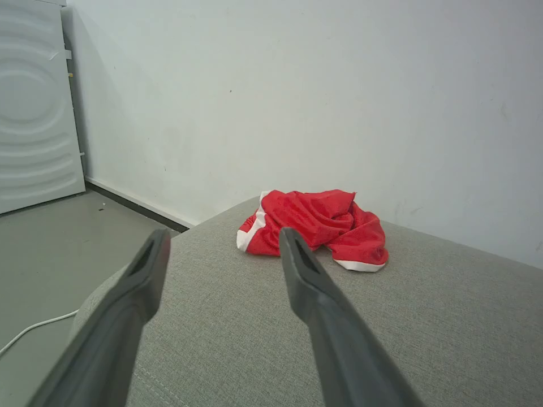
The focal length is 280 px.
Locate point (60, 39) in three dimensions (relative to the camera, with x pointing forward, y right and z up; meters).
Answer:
(1.084, -0.902, 0.715)

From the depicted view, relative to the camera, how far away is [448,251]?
0.463 metres

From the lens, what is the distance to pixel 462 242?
66.1cm

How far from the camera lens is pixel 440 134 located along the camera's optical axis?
2.040 feet

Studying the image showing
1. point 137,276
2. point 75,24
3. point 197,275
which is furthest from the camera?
point 75,24

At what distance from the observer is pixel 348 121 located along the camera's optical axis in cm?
70.3

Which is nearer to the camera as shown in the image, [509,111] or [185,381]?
[185,381]

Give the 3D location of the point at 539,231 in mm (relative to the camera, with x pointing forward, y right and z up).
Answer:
(587, 527, -56)

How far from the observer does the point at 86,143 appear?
1.340 m

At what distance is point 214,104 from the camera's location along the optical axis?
87.7cm

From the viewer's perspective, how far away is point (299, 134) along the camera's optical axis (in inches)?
30.41

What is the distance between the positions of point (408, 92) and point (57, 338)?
0.994 metres

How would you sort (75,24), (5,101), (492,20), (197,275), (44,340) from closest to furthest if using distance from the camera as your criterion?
(197,275)
(492,20)
(44,340)
(5,101)
(75,24)

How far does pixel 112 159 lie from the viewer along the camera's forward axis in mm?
1261

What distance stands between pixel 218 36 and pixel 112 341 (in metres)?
0.910

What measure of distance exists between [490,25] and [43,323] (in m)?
1.174

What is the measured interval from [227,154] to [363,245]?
2.065 ft

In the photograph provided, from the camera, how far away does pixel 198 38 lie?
0.833 m

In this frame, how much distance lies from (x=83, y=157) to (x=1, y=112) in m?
0.448

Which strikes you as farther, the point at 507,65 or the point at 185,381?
the point at 507,65

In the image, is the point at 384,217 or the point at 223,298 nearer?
the point at 223,298

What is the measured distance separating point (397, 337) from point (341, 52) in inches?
24.07

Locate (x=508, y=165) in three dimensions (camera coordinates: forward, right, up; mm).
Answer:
(582, 457, 72)
